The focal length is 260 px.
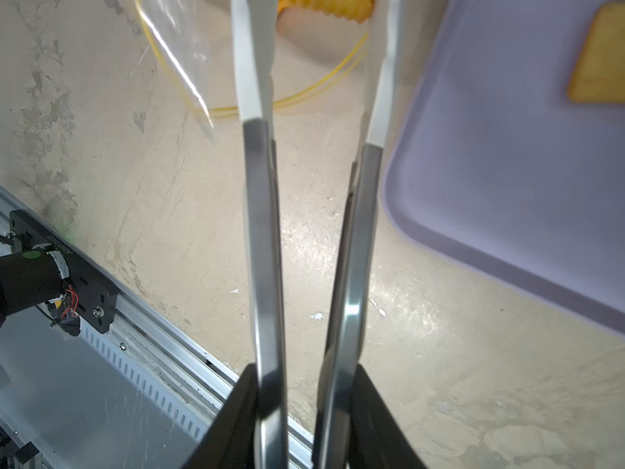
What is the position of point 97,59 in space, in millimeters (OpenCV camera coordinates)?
(-202, -153, 238)

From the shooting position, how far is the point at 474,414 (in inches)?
7.46

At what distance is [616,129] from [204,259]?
283 millimetres

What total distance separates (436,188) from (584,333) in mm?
113

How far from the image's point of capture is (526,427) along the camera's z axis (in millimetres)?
179

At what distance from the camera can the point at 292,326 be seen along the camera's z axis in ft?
0.748

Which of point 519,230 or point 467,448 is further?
point 467,448

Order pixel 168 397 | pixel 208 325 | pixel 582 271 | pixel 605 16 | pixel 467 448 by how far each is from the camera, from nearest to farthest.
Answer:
pixel 605 16 → pixel 582 271 → pixel 467 448 → pixel 208 325 → pixel 168 397

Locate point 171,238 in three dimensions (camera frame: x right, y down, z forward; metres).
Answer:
(-0.140, 0.003, 0.257)

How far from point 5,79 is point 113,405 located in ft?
1.350

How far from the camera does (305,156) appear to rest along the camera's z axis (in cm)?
18.9

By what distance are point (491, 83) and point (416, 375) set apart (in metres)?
0.182

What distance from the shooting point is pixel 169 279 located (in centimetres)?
27.2

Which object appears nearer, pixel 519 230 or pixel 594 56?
pixel 594 56

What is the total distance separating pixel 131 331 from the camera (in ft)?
1.053

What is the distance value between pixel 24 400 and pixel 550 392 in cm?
81.0

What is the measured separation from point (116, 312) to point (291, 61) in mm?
341

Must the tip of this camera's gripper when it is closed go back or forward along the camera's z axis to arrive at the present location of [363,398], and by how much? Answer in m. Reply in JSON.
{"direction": "back", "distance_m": 0.020}

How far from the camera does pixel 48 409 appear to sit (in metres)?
0.465

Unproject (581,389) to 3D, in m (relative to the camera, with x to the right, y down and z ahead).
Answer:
(0.160, 0.086, 0.163)

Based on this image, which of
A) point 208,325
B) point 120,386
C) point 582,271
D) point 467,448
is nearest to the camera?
point 582,271

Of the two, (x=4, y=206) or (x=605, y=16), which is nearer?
(x=605, y=16)

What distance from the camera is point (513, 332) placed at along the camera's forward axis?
16.9 cm

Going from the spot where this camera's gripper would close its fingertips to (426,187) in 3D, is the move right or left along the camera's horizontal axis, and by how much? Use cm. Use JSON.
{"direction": "right", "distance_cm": 7.3}

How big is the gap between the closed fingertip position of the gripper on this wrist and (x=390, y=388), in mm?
143

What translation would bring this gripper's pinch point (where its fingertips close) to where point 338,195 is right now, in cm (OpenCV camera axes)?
(2.0, -7.6, 9.2)

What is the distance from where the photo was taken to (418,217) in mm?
170
